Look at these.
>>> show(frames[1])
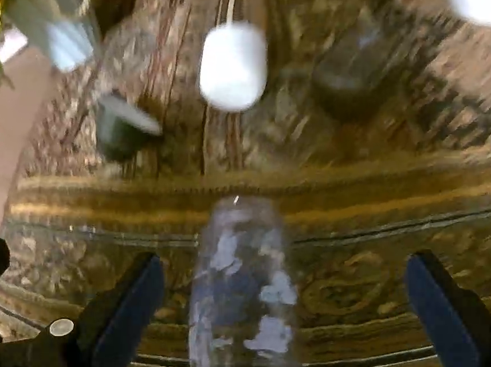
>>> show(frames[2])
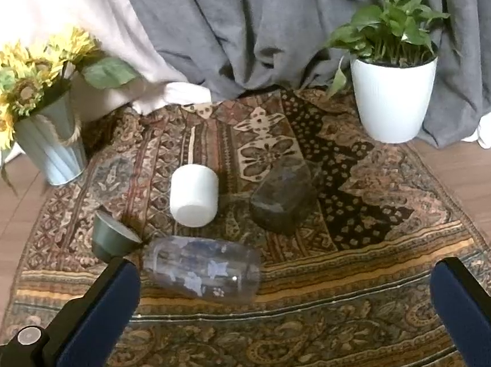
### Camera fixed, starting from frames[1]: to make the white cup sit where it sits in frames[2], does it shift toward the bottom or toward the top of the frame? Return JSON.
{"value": "toward the bottom"}

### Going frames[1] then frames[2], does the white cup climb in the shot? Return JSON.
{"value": "no"}

